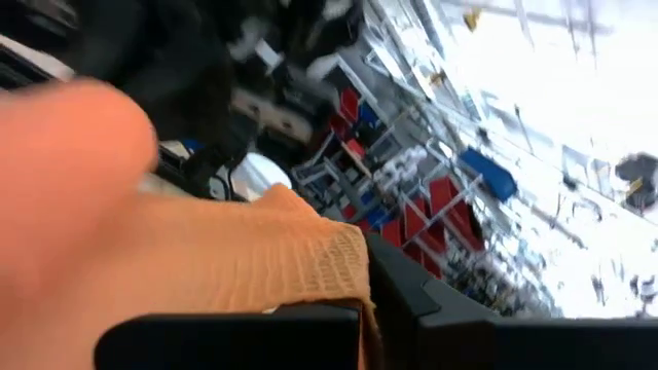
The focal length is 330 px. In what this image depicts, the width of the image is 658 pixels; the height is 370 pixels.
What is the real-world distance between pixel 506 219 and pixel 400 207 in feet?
5.89

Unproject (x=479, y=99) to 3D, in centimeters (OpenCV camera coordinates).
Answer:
(194.1, -115.4, 435.3)

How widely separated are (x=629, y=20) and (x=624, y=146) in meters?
1.19

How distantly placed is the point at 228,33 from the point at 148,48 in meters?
0.04

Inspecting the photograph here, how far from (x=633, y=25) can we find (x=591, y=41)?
0.35 m

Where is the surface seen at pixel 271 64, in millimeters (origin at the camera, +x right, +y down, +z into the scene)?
(-32, -66, 177)

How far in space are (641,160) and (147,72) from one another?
4176 millimetres

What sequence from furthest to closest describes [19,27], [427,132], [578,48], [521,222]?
[427,132] → [521,222] → [578,48] → [19,27]

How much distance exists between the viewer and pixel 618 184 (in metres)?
3.39

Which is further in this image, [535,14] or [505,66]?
[505,66]

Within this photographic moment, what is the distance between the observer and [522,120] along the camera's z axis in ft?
13.14

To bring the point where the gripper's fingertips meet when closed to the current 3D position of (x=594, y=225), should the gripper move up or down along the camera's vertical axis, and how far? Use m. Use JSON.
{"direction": "down", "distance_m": 0.449}

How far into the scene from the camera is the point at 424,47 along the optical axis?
4452mm

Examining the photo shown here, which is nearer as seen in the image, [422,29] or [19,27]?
[19,27]

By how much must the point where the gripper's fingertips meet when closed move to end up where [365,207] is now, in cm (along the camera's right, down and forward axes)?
(35.2, 19.8, 347.9)

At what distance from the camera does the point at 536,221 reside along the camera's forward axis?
13.682 ft

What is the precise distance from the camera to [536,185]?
4.13 m

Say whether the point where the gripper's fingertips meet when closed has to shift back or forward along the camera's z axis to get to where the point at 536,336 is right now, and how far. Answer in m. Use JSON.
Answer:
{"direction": "back", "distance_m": 0.074}

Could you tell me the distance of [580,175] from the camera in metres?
3.72

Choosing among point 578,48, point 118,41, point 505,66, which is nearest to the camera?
point 118,41

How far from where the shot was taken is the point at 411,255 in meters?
3.25

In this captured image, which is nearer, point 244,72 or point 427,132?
point 244,72

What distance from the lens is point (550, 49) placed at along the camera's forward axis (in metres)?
3.24

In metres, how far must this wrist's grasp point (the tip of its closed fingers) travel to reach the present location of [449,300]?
0.05

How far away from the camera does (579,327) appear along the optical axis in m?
0.04

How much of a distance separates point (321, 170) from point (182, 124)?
3.51 m

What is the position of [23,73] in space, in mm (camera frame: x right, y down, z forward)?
(-414, -152, 443)
